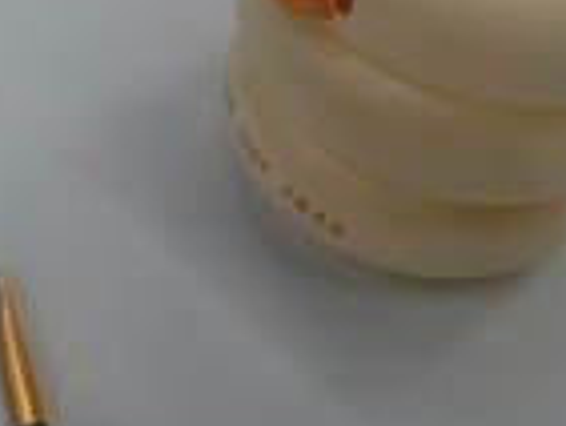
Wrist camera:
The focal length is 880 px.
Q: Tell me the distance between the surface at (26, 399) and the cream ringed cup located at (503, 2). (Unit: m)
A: 0.123
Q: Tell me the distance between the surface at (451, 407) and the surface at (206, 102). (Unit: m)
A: 0.101
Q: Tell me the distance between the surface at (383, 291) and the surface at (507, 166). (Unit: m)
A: 0.051
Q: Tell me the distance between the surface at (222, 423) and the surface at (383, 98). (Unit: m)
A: 0.078
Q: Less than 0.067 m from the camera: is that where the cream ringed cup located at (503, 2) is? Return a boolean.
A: False
